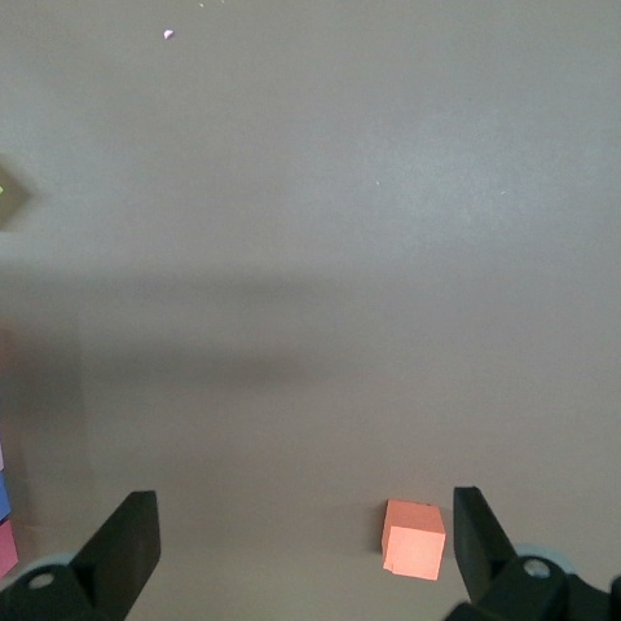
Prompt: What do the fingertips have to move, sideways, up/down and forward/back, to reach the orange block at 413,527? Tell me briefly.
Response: Go 9.6 cm to the right, 22.6 cm down and 37.1 cm forward.

